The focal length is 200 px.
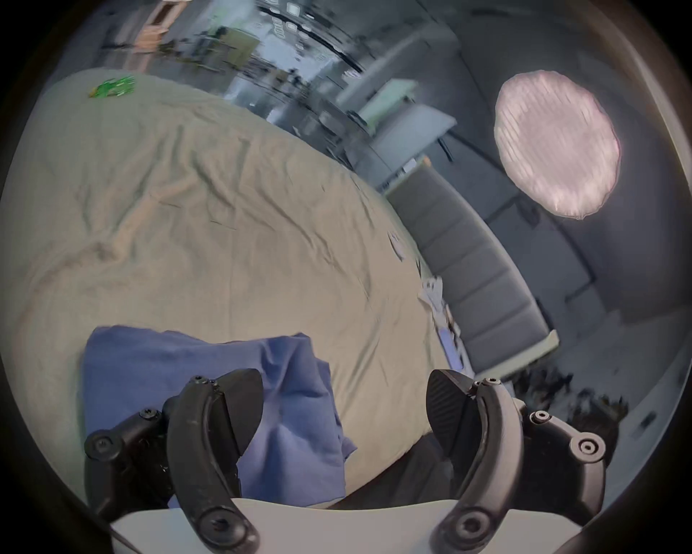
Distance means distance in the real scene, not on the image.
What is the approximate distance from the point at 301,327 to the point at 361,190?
0.889 metres

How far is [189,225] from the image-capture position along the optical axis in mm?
215

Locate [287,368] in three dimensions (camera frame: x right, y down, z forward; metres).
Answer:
(-0.063, 0.097, 0.201)

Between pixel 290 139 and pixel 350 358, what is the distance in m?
0.899

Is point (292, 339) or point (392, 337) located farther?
point (392, 337)

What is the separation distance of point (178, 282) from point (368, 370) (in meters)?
0.294

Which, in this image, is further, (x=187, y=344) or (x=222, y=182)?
(x=222, y=182)

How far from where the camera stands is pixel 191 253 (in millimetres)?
201

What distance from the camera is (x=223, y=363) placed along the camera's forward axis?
6.26 inches

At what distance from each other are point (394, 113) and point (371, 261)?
164.37 inches

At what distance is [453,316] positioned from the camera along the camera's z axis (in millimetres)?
808

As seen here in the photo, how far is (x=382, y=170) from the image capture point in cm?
286.3

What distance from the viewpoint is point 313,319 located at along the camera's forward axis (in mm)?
293

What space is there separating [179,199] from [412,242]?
1069 mm

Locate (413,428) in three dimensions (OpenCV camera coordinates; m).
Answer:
(0.124, 0.276, 0.299)

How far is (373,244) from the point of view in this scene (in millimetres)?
642

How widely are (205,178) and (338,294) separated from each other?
0.322 metres

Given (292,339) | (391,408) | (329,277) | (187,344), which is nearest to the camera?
(187,344)

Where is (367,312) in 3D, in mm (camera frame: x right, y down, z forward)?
(43, 69, 409)

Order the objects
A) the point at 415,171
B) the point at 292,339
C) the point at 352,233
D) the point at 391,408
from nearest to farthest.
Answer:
1. the point at 292,339
2. the point at 391,408
3. the point at 352,233
4. the point at 415,171

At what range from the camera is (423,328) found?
570 mm

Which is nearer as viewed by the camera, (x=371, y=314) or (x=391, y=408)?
(x=391, y=408)

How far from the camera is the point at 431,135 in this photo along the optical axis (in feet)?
7.524
